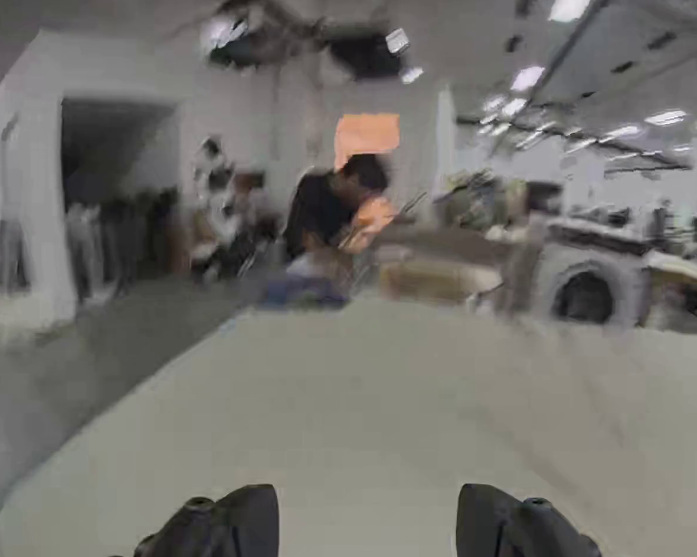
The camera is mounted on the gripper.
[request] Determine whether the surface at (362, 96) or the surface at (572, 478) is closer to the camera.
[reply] The surface at (572, 478)
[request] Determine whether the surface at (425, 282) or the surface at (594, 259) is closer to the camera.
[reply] The surface at (594, 259)
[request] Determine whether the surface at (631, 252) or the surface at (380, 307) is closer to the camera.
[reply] The surface at (380, 307)
